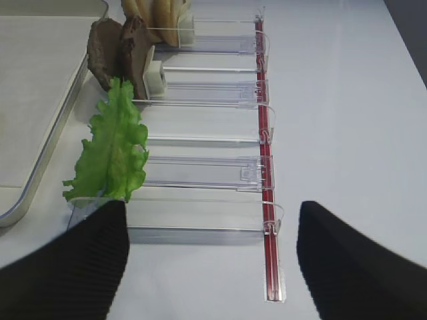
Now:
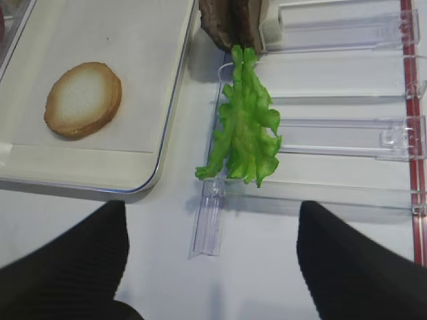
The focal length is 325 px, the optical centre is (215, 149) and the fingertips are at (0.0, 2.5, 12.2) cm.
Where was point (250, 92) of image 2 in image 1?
[124, 114]
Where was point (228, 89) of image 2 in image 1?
[101, 104]
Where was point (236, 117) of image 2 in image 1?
[111, 140]
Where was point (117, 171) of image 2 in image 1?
out of view
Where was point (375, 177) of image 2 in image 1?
[236, 205]
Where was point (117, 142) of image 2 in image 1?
out of view
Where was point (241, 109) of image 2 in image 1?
[117, 132]
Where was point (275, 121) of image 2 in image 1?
[144, 135]
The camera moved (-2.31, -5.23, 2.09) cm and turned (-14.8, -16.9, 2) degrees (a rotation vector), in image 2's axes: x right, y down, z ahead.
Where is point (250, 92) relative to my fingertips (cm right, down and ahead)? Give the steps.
In image 1: (124, 114)
Lens distortion: small
Without the rotation = (124, 114) rotated by (14.8, 16.9, -2) degrees = (217, 29)
Disparity in y = 29 - 92 = -63 px
Pixels from centre = 29 - 149 = -120 px
Depth = (focal length · move down - pixels from centre · move ahead) / disparity = (325 · (-5.23) - (-120) · 2.09) / (-63) = (-1699.75 - (-250.8)) / (-63) = -1448.95 / (-63) = 23.0 cm
Right of the camera = (x - centre x) · depth / focal length = (250 - 215) · 23.0 / 325 = 2.5 cm
Down from the camera = (y - centre y) · depth / focal length = (92 - 149) · 23.0 / 325 = -4.0 cm
From the fingertips = (right, down, depth) - fingertips = (2.5, -4.0, 23.0) - (0.0, 2.5, 12.2) = (2.5, -6.5, 10.8) cm
Between the fingers? no
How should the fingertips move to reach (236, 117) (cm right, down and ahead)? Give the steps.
In image 1: (111, 140)
Lens distortion: small
Without the rotation = (111, 140) rotated by (14.8, 16.9, -2) degrees = (207, 57)
Disparity in y = 57 - 117 = -60 px
Pixels from centre = 57 - 149 = -92 px
Depth = (focal length · move down - pixels from centre · move ahead) / disparity = (325 · (-5.23) - (-92) · 2.09) / (-60) = (-1699.75 - (-192.28)) / (-60) = -1507.47 / (-60) = 25.1 cm
Right of the camera = (x - centre x) · depth / focal length = (236 - 215) · 25.1 / 325 = 1.6 cm
Down from the camera = (y - centre y) · depth / focal length = (117 - 149) · 25.1 / 325 = -2.5 cm
From the fingertips = (right, down, depth) - fingertips = (1.6, -2.5, 25.1) - (0.0, 2.5, 12.2) = (1.6, -5.0, 12.9) cm
Between the fingers? no
